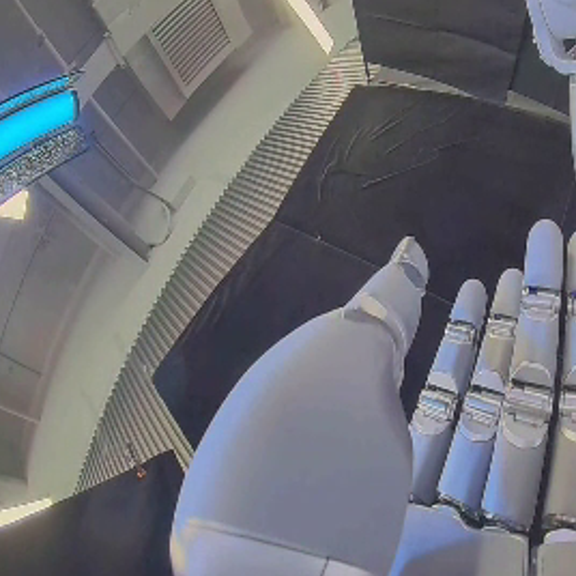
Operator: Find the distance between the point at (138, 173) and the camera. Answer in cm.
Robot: Roughly 198.6 centimeters.
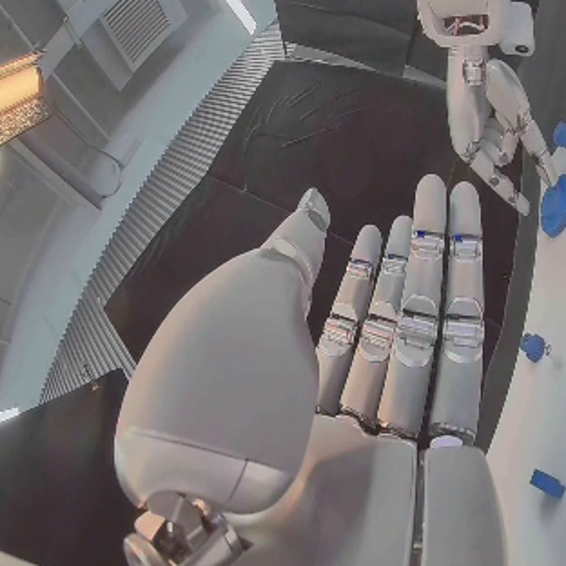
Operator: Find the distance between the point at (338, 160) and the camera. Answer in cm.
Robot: Roughly 92.0 centimeters.
